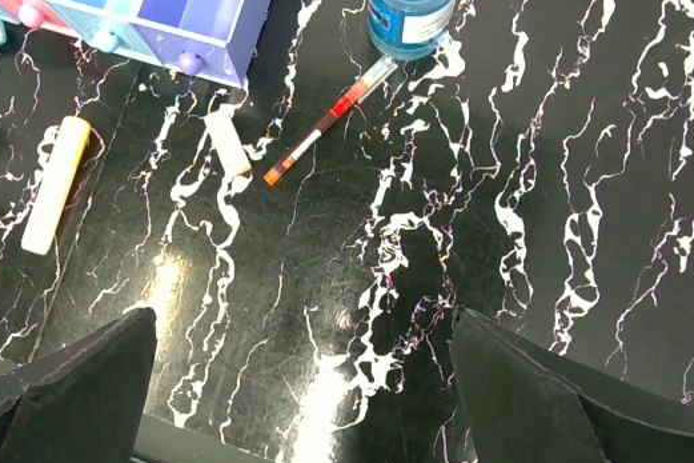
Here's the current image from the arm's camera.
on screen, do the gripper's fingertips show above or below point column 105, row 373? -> above
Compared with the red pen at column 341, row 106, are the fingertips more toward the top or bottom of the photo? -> bottom
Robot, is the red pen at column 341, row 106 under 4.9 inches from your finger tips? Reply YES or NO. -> NO
